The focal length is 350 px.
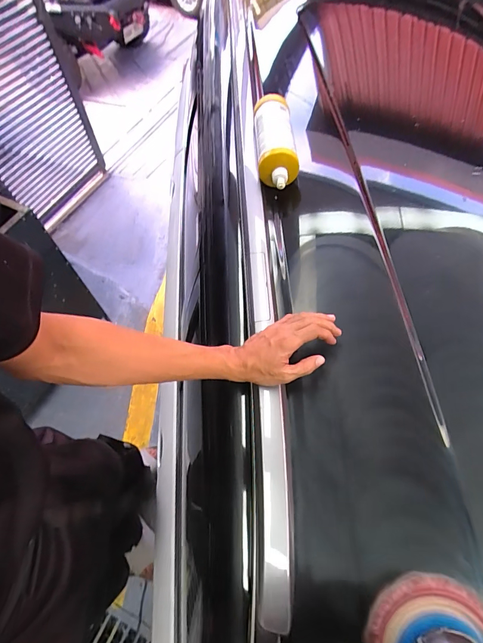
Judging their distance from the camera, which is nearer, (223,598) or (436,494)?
(436,494)

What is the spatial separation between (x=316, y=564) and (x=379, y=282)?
42.9 centimetres

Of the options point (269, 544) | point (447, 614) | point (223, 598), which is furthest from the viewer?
point (223, 598)

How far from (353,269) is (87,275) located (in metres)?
2.356

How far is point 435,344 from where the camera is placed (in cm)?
54.1

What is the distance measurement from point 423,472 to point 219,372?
12.46 inches

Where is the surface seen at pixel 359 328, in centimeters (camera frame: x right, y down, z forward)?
(19.6, 1.2, 57.1)

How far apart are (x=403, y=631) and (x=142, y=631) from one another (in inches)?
70.85

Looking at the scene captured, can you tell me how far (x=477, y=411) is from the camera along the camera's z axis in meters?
0.503

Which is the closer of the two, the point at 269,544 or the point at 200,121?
the point at 269,544

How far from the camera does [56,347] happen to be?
1.212 feet

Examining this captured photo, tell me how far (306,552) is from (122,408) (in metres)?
1.830

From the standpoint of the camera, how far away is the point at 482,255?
59.3 centimetres

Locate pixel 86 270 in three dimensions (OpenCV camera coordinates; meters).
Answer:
(-1.127, -0.375, 2.549)

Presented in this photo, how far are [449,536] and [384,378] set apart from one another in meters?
0.212

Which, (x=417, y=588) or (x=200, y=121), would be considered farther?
(x=200, y=121)

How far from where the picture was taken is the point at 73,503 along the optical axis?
0.453 metres

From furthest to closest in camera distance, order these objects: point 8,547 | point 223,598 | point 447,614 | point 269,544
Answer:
point 223,598
point 269,544
point 447,614
point 8,547

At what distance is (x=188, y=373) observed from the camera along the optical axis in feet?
1.517

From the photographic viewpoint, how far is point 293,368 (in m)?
0.488

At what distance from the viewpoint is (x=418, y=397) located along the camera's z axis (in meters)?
0.498

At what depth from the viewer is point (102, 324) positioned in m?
0.421

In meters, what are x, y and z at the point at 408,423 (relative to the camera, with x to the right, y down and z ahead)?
(0.244, 0.149, 0.500)
